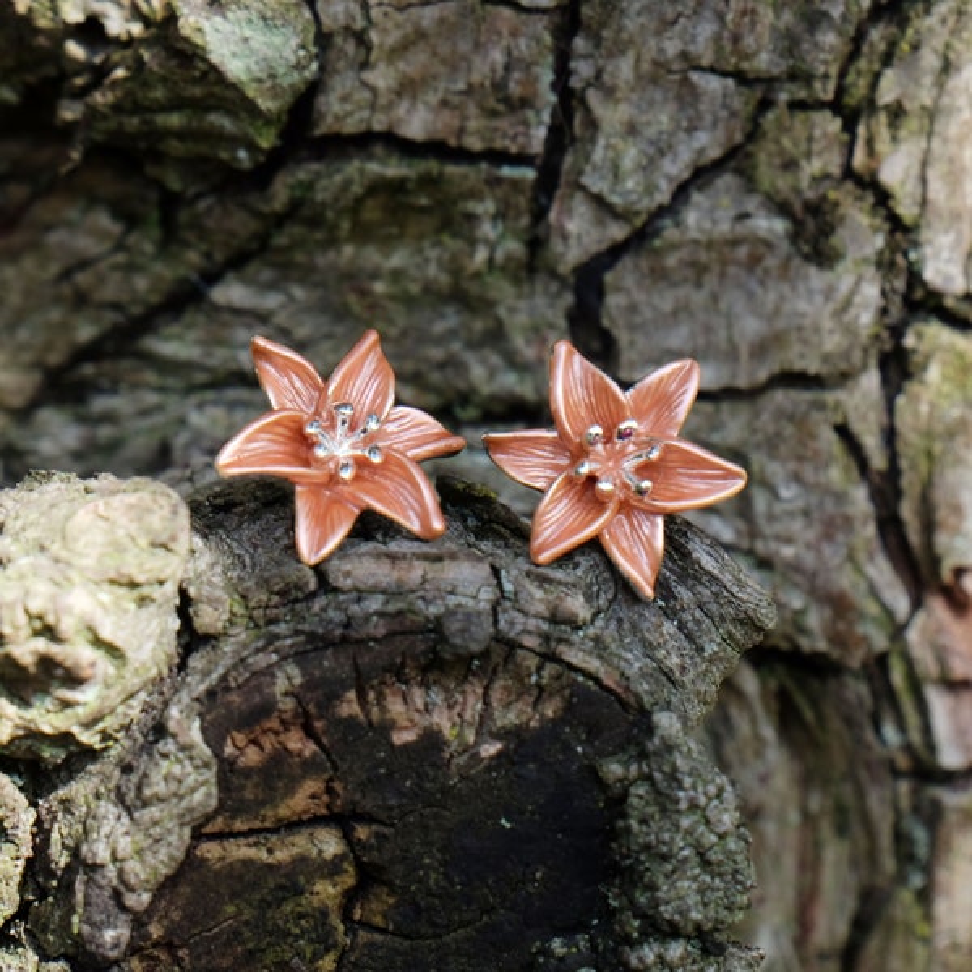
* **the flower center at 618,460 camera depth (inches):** 5
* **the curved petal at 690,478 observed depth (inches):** 5
